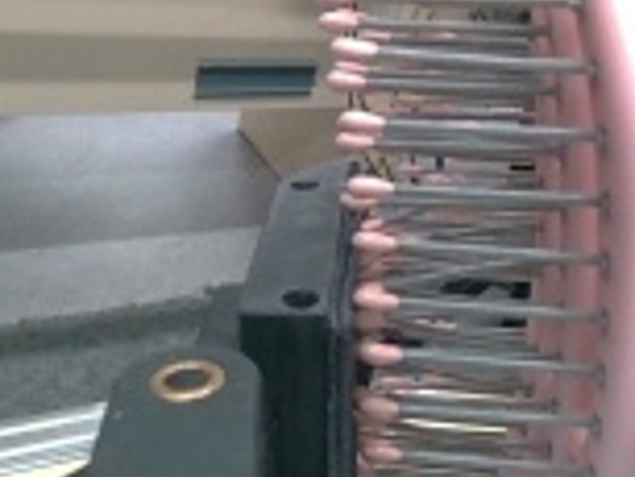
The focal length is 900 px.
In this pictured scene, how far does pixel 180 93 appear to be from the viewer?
1473 mm

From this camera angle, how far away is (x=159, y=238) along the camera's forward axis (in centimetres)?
174.6

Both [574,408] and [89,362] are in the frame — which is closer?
[574,408]

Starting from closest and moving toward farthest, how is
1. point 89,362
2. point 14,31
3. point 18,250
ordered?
point 14,31, point 89,362, point 18,250

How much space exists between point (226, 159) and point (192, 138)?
4.67 inches

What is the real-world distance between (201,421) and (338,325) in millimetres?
19

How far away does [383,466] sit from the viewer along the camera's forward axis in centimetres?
9.3

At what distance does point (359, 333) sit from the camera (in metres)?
0.09

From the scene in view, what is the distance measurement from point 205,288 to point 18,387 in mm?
386

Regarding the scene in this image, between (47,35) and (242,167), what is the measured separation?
771 mm

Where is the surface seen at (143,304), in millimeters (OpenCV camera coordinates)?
(-293, 111, 1572)

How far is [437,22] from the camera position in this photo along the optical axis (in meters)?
0.09

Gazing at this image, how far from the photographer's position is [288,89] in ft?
5.09

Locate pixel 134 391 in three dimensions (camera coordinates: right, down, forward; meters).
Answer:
(-0.015, 0.013, 0.076)

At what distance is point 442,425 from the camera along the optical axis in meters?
0.09

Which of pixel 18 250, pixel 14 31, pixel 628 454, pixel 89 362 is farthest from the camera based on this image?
pixel 18 250

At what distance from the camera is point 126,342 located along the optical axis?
1493 mm

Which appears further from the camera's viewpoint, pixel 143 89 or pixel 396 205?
pixel 143 89

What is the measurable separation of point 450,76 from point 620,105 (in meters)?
0.02

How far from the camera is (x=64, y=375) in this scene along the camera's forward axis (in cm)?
140.6

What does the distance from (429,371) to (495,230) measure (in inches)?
0.62

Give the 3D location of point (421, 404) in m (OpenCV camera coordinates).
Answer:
(0.011, 0.017, 0.091)

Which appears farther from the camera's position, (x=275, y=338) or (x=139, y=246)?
(x=139, y=246)
